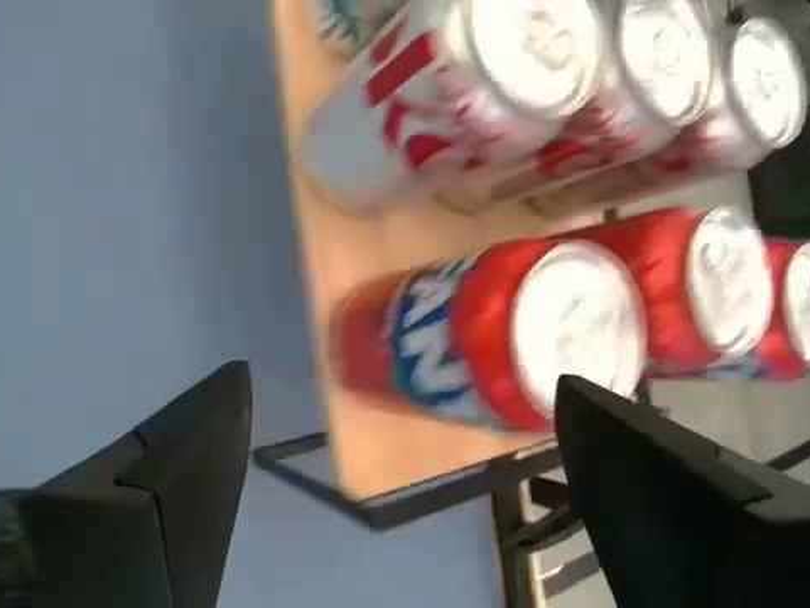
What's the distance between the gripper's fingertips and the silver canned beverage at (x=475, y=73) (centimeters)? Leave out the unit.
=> 10.2
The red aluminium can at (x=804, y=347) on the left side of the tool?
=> no
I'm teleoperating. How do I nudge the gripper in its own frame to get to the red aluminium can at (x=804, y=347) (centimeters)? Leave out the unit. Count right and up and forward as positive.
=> 16.0, -3.3, 9.6
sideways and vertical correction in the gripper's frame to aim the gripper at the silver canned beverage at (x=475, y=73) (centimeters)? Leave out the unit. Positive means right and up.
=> 2.2, 6.3
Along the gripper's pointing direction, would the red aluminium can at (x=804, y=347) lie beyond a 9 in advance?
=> no
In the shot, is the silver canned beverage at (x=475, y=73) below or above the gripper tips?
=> above
